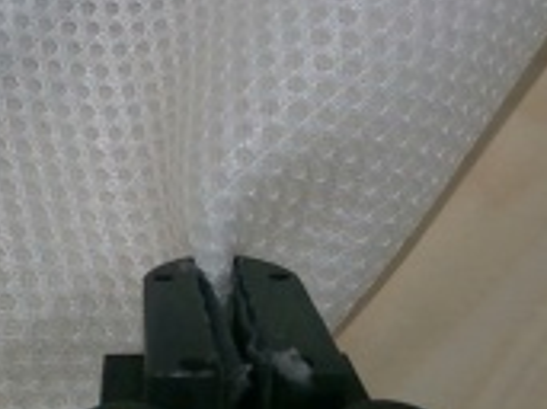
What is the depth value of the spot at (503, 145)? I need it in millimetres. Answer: about 138 millimetres
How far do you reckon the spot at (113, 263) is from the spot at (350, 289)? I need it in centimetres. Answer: about 4.2 centimetres
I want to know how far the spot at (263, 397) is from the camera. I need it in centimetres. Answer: about 7.8 centimetres
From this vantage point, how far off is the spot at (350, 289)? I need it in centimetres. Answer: about 11.8 centimetres
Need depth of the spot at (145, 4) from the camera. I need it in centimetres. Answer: about 14.3 centimetres
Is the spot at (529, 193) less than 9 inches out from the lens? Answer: yes
